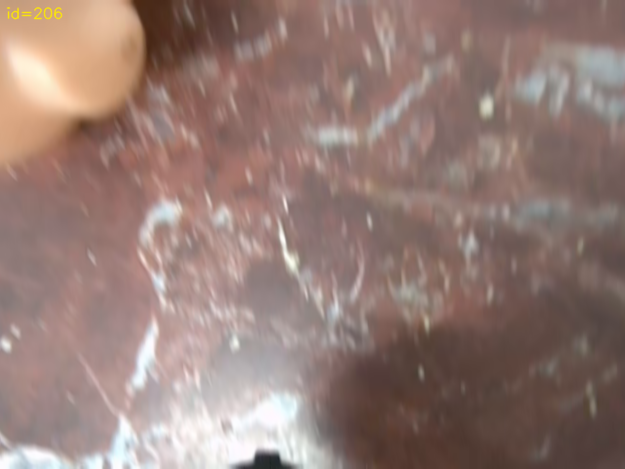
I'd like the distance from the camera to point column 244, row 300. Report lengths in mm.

138 millimetres

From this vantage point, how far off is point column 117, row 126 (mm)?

151 millimetres

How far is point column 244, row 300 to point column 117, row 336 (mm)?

46 millimetres

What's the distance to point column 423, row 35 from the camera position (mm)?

129 millimetres

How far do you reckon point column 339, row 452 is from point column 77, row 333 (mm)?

92 millimetres

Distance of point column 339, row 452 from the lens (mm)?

129 millimetres

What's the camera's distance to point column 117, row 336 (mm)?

149 millimetres

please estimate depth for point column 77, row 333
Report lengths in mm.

152 millimetres

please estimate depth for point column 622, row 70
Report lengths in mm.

118 millimetres

